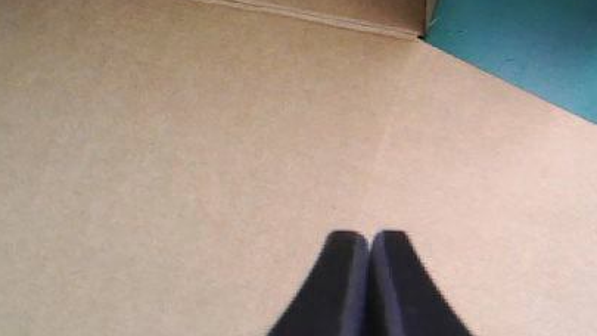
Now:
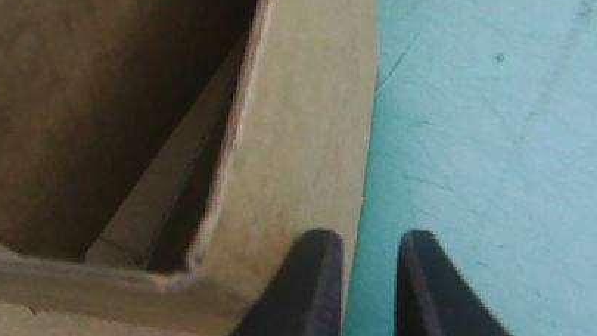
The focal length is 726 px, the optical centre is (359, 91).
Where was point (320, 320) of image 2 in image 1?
on the gripper
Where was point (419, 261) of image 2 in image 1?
on the gripper
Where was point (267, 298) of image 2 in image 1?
on the gripper
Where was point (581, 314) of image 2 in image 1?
out of view
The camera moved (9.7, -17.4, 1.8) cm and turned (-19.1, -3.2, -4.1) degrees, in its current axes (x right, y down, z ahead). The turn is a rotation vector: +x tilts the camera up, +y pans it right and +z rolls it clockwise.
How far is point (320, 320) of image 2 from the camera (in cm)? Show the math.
Same point in image 1: it moves with the camera, so can't triangulate
Depth ~ 9.1 cm
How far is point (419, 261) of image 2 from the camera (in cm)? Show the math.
Same point in image 1: it moves with the camera, so can't triangulate
Depth ~ 10.5 cm
